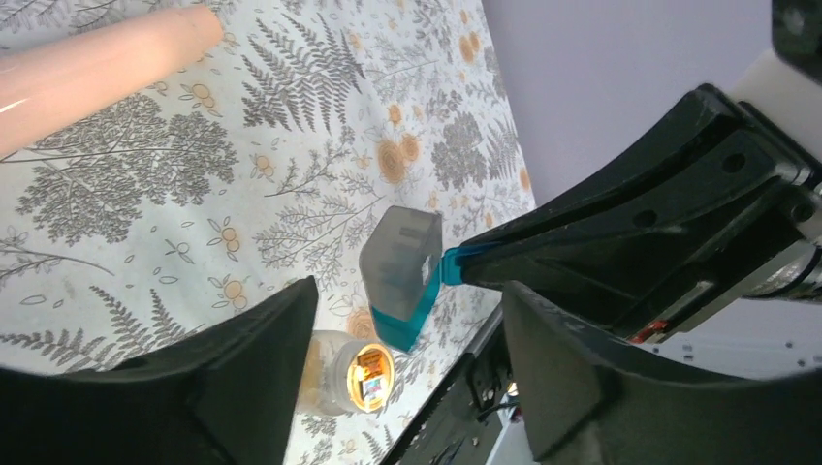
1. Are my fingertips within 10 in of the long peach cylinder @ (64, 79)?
yes
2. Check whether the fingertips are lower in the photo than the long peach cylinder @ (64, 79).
yes
